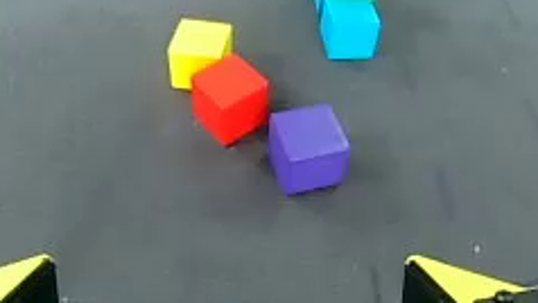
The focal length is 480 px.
Query: Sorting the purple cube @ (306, 136) and the yellow cube @ (200, 44) by pixel row counted from the top, largest first, which ends up first in the list: the yellow cube @ (200, 44) or the purple cube @ (306, 136)?
Result: The purple cube
Query: From the camera's viewpoint, would 'go right of the yellow cube @ (200, 44)' be a good hint for finding the blue cube @ (351, 23)?
Result: Yes
Query: If a tape measure were stretched from the red cube @ (229, 91) to the blue cube @ (351, 23), which way would it unroll in the image, left or right?
Result: Right
Query: If the yellow cube @ (200, 44) were moved halfway toward the purple cube @ (306, 136), would it then be left of the purple cube @ (306, 136) in the camera's view?
Result: Yes
